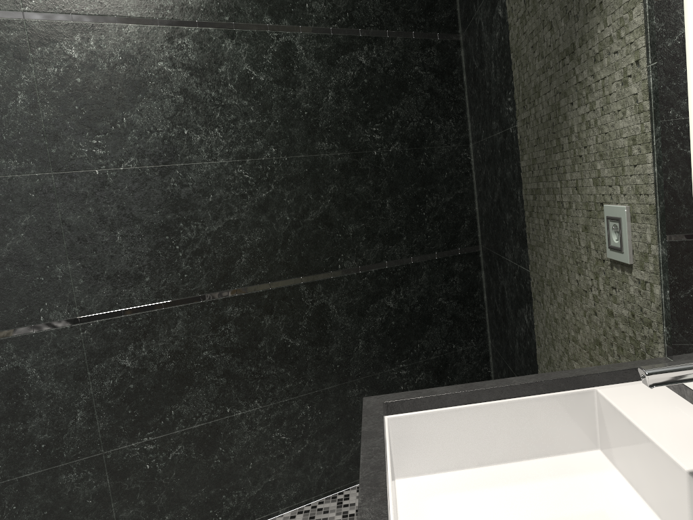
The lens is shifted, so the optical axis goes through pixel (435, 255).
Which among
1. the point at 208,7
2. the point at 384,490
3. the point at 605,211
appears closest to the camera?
the point at 384,490

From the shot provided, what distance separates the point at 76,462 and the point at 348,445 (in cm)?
115

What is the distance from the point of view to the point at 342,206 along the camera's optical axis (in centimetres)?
282

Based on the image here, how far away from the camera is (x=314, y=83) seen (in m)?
2.71

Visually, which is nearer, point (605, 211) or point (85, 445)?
point (605, 211)

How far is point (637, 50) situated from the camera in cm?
117

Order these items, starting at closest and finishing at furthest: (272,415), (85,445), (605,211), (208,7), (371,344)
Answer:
(605,211)
(85,445)
(208,7)
(272,415)
(371,344)

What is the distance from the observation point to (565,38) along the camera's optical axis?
1.57 metres

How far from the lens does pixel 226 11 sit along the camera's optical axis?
98.2 inches

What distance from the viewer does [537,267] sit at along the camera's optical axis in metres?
2.13

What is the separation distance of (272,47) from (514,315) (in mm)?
1593

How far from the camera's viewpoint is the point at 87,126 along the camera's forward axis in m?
2.25

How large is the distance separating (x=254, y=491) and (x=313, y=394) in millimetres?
490

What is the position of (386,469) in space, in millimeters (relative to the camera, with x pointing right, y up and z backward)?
(-72, -315, -872)

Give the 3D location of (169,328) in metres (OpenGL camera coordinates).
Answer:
(-1.10, -0.30, -2.44)

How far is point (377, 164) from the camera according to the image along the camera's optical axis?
115 inches

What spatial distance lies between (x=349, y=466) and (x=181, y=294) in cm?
117

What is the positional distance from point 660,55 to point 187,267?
207 centimetres

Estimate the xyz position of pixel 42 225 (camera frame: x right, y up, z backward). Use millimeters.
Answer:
(-1452, 110, -2186)

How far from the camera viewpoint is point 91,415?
7.55ft

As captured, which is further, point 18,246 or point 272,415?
point 272,415

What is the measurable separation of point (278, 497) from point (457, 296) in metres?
1.32

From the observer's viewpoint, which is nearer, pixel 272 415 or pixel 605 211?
pixel 605 211
